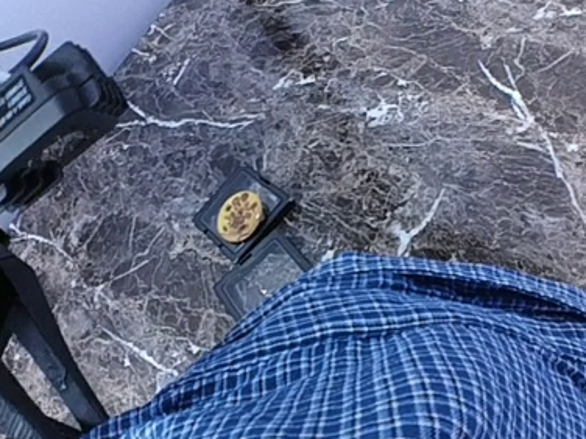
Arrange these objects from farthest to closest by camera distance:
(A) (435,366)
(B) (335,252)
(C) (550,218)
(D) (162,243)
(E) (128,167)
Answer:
(E) (128,167), (D) (162,243), (B) (335,252), (C) (550,218), (A) (435,366)

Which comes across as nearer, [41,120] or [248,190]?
[41,120]

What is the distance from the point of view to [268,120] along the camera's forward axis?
1.593ft

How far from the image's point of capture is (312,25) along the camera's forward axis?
1.724ft

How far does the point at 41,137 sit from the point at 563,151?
1.107 feet

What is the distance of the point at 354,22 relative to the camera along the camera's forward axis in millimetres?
499

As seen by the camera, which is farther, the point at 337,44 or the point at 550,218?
the point at 337,44

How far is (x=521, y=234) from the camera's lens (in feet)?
1.094

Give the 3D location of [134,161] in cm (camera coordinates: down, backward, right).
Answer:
(-6.3, -55.1, -16.9)

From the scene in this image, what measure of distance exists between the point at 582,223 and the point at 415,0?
27.7 centimetres

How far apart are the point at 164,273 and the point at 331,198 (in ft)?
0.528

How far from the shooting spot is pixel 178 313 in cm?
42.9

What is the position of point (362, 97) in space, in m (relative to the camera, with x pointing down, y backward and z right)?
(-0.105, -0.449, 0.060)

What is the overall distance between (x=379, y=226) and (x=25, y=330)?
26.7 centimetres

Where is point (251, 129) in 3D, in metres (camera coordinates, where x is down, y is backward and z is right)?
(-0.083, -0.490, -0.038)

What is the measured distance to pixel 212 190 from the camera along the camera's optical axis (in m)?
0.476

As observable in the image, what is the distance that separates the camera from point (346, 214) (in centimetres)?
40.2

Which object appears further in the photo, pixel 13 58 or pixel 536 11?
pixel 13 58

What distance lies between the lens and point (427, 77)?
0.428 metres

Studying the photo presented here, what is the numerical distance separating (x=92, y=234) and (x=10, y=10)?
0.303 m

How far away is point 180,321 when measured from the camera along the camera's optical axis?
16.74 inches

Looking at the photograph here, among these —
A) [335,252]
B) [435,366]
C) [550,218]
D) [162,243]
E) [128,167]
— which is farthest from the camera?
[128,167]

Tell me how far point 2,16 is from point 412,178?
513mm
